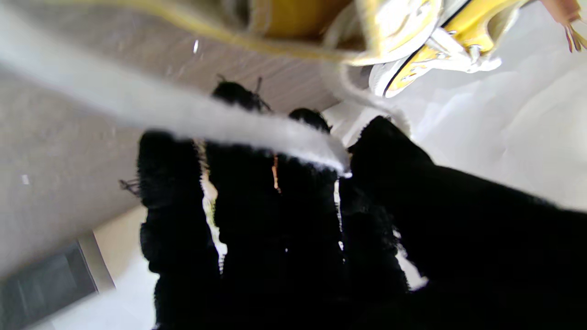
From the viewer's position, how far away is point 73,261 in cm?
45.6

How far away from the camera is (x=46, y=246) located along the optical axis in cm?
39.0

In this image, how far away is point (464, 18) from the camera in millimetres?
204

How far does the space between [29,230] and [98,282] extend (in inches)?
8.74

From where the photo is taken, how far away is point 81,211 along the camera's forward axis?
0.322m

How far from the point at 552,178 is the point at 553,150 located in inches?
2.04

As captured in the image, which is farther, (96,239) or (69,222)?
(96,239)

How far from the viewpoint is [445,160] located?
47.4cm

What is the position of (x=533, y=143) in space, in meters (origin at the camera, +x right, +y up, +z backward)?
(0.449, 0.048, -0.457)

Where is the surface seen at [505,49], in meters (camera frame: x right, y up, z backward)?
(0.444, 0.249, -0.511)

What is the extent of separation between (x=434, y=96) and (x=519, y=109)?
0.502 ft

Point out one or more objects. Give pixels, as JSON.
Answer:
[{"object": "white lace", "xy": [207, 115]}]

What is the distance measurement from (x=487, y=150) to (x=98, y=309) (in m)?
0.776

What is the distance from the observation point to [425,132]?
1.593 feet

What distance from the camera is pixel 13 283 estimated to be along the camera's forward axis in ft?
1.454

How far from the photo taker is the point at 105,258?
0.463 m
